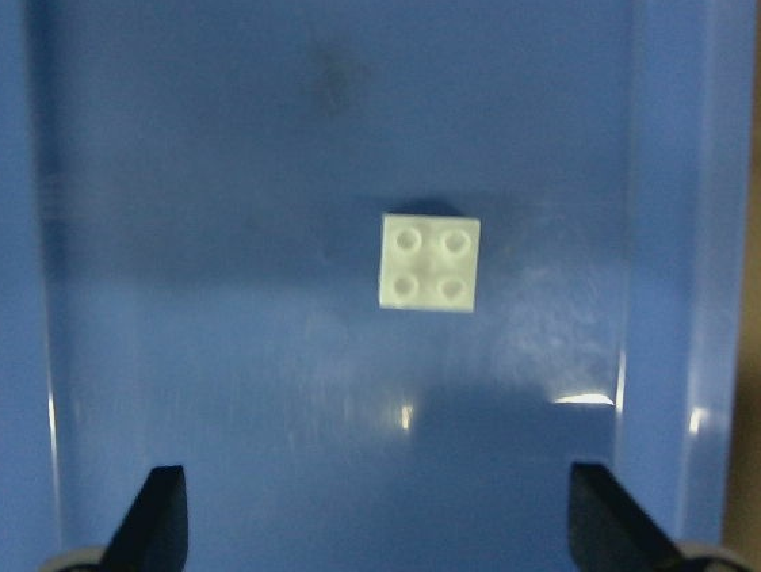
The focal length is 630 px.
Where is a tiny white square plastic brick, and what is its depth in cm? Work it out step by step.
Location: (428, 270)
Opposite edges: (426, 310), (432, 215)
Span in pixels = √((432 − 426)² + (310 − 215)²) = 95 px
Actual span ≈ 3.6 cm
Depth = focal length × actual span ÷ span in pixels = 630 × 3.6 ÷ 95 = 23.9 cm
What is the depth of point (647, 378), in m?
0.227
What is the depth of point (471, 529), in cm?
25.5
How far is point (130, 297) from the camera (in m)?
0.249
